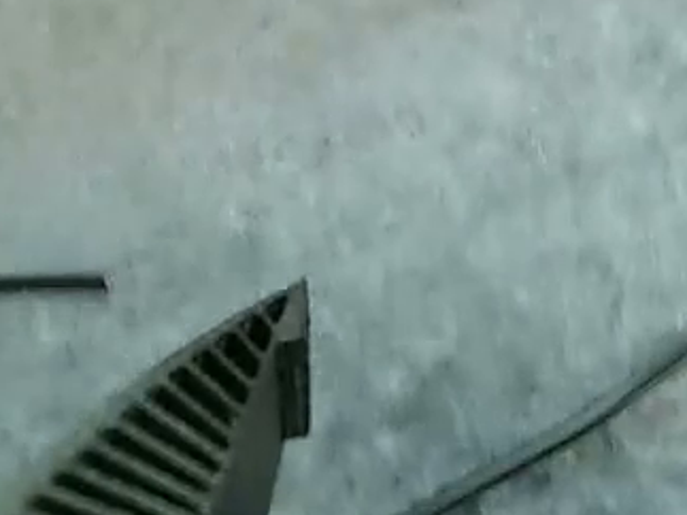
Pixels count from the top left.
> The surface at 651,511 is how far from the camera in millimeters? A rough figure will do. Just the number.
202
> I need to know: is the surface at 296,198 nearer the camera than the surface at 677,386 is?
No
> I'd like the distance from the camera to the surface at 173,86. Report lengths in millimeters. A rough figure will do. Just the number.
255
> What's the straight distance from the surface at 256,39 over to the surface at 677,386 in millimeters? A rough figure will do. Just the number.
135
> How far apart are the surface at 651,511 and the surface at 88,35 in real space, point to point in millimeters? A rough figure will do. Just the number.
188
